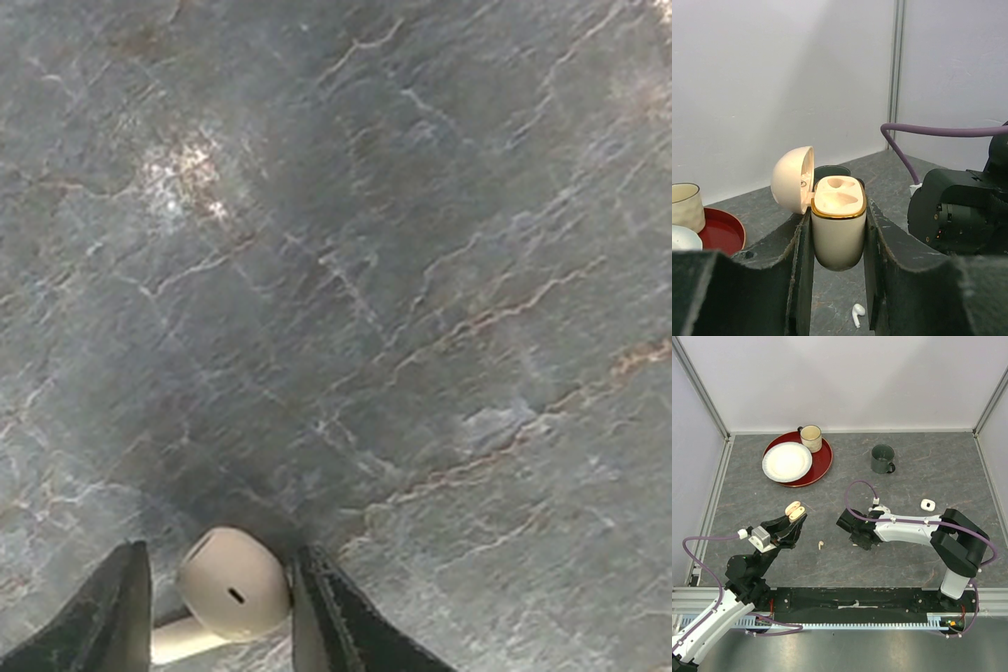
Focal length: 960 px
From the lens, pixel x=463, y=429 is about 0.14 meters away.
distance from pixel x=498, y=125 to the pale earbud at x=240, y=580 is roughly 0.07 meters
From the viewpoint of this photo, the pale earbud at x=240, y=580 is 0.14 meters away.
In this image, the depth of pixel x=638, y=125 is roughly 0.12 meters.
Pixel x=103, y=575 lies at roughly 0.12 meters from the camera.
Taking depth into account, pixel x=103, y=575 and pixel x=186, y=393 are 0.03 meters apart.
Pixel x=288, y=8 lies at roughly 0.12 meters from the camera.
